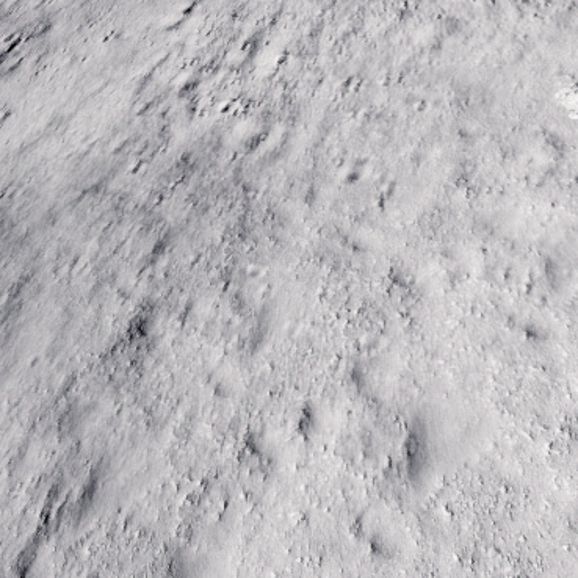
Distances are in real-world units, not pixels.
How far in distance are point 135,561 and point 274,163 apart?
31.3 feet

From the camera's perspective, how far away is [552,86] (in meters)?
11.7

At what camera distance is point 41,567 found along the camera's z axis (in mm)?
9219

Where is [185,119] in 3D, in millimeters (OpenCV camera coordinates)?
(-3345, -5631, 16354)

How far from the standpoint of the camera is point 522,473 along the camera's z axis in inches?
284

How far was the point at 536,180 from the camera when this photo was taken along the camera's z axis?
10.3m

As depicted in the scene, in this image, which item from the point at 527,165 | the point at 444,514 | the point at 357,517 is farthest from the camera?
the point at 527,165

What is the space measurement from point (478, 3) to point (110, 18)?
16013mm

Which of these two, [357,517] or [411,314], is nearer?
[357,517]

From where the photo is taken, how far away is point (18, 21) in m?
24.0

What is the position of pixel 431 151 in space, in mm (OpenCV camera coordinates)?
(3583, -3464, 11931)

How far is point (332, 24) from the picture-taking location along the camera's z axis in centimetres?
1685

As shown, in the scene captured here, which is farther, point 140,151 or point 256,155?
point 140,151

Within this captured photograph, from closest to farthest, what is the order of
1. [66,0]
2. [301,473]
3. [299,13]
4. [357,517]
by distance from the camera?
[357,517] < [301,473] < [299,13] < [66,0]

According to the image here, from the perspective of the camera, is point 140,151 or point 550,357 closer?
point 550,357

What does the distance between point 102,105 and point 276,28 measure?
6923 millimetres

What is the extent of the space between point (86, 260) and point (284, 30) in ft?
35.6

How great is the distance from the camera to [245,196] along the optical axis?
13478 millimetres

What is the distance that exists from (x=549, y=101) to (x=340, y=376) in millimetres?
8578

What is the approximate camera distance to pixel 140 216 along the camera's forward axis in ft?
46.7

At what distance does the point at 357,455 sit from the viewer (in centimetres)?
840

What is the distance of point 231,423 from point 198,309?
118 inches

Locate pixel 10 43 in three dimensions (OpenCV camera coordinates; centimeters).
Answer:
(-1251, -1123, 2282)
